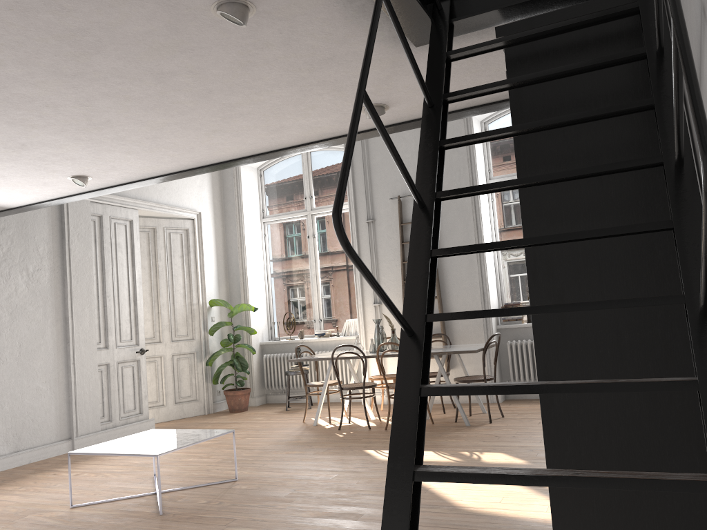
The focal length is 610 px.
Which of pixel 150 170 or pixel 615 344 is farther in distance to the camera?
pixel 150 170

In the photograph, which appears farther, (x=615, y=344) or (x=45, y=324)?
(x=45, y=324)

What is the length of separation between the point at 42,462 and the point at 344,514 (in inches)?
155

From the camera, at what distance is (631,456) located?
2327 mm

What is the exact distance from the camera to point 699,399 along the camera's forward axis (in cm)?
155

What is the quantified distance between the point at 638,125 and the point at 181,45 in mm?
1956

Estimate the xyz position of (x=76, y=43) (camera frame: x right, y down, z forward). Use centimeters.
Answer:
(-119, -98, 264)

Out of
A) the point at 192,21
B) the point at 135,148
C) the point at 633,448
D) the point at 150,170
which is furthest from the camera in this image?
the point at 150,170

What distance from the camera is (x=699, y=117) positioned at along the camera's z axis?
4.05 feet

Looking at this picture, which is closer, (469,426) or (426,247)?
(426,247)

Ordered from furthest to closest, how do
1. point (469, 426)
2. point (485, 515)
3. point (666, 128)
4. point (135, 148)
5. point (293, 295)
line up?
point (293, 295) → point (469, 426) → point (135, 148) → point (485, 515) → point (666, 128)

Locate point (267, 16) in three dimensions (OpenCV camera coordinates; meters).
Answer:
(-0.36, -1.05, 2.53)

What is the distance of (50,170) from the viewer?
179 inches

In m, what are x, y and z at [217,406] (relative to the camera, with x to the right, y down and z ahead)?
(-1.97, 1.99, 8.90)

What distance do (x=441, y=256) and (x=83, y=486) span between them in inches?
168

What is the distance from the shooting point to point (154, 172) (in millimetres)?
4825

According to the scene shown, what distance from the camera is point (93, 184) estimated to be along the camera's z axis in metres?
5.06

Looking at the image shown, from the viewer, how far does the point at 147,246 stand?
8.43 m

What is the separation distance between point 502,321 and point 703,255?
6.67 m

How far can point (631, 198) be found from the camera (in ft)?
7.74

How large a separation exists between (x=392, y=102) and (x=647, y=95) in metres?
1.64

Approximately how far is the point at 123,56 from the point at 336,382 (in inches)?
201

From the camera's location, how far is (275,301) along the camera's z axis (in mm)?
9706
